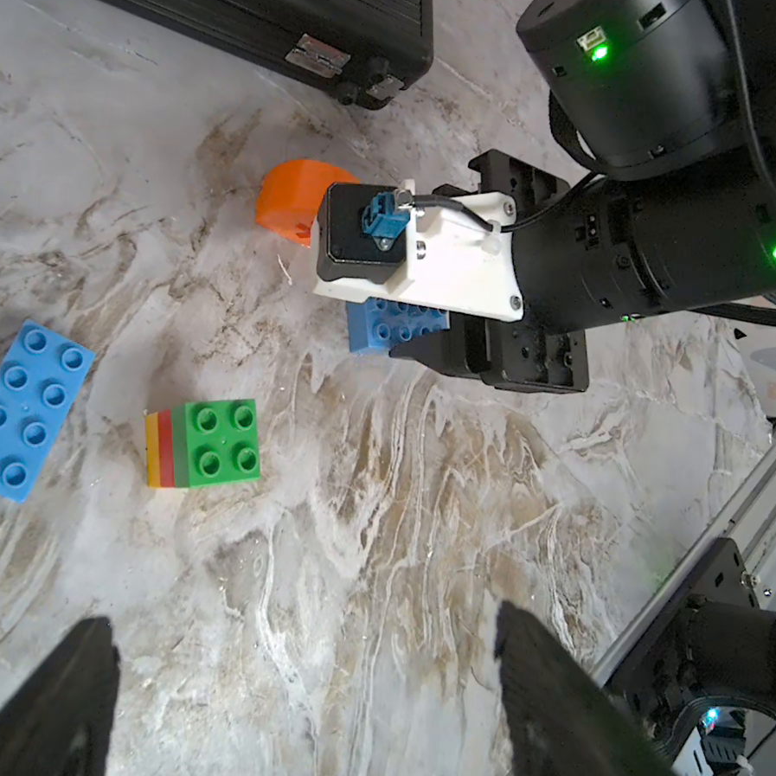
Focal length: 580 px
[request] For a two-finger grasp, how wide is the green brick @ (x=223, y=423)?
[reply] Approx. 0.03 m
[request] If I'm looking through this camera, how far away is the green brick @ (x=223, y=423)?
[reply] Approx. 0.24 m
